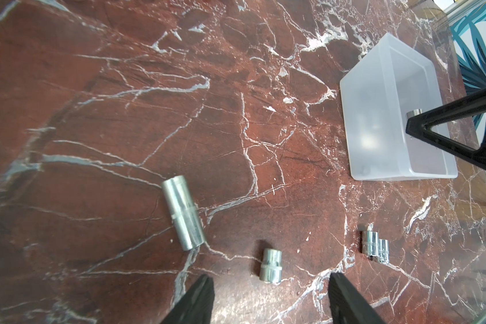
> How much is the width of the short socket @ (272, 266), in centimetres? A rough figure will do. Spell it out.
two centimetres
> Next: the short socket @ (272, 266) or the long socket @ (184, 213), which is closer to the camera?
the long socket
